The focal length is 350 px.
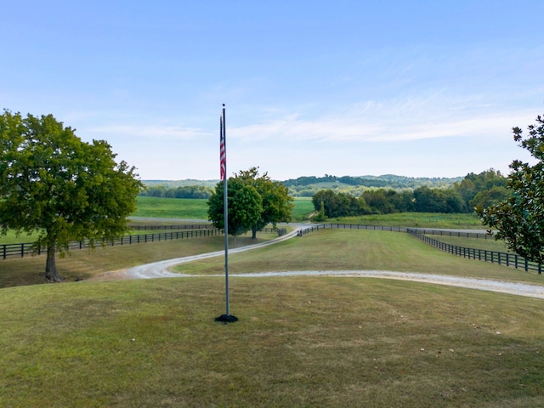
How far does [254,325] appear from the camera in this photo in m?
10.0

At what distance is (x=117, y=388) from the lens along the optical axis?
6504 mm

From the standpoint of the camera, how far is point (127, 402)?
6.09 m

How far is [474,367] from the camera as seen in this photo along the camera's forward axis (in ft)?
25.1

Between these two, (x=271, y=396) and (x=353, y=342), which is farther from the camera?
(x=353, y=342)

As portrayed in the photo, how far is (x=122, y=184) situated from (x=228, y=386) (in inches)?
1106

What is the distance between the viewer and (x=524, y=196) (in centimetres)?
866

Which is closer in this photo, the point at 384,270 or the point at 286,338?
the point at 286,338

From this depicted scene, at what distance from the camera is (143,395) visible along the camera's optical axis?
632 cm

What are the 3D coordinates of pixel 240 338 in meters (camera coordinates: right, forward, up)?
(-0.82, 8.97, -3.45)

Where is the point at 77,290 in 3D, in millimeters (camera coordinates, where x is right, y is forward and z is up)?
(-7735, 13938, -3436)

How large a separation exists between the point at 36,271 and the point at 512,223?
32077mm

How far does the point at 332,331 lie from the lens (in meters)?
9.65

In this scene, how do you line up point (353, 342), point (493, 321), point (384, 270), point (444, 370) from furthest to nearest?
point (384, 270), point (493, 321), point (353, 342), point (444, 370)

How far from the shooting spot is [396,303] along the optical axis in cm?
1289

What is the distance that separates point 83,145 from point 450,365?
29186 millimetres

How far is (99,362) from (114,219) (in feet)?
79.4

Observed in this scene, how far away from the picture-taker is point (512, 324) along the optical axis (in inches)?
431

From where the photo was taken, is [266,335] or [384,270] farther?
[384,270]

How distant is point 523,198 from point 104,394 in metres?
10.2

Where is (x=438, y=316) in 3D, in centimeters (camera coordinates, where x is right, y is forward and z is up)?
(541, 1138, -366)

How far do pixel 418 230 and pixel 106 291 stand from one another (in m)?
63.6

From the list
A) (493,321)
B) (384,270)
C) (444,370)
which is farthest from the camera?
(384,270)
